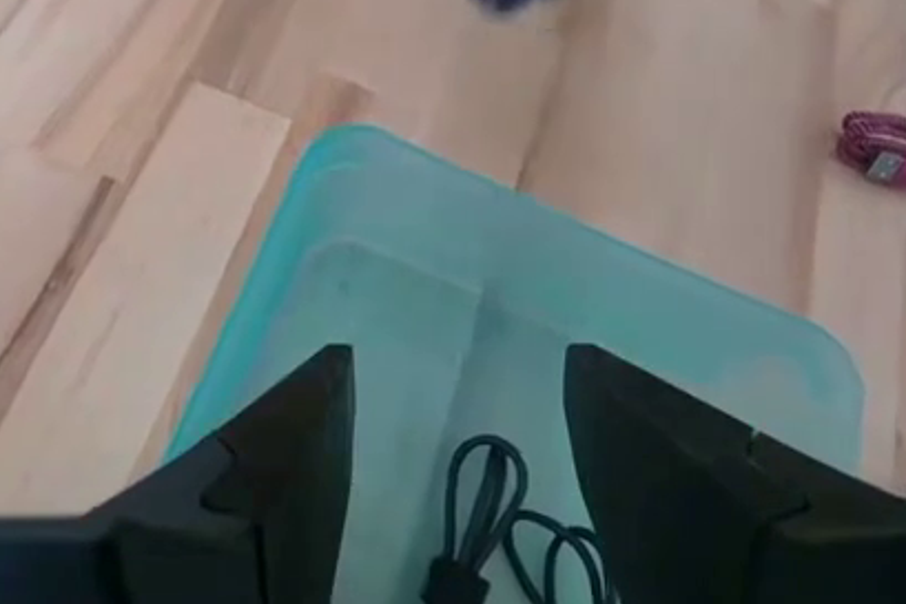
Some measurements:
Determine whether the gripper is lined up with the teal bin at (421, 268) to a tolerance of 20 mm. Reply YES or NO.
NO

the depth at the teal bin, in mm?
roughly 274 mm

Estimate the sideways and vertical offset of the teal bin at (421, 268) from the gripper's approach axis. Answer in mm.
left by 3 mm; down by 42 mm

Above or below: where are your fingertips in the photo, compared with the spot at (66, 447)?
above

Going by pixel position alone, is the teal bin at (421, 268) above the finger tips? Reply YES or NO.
YES

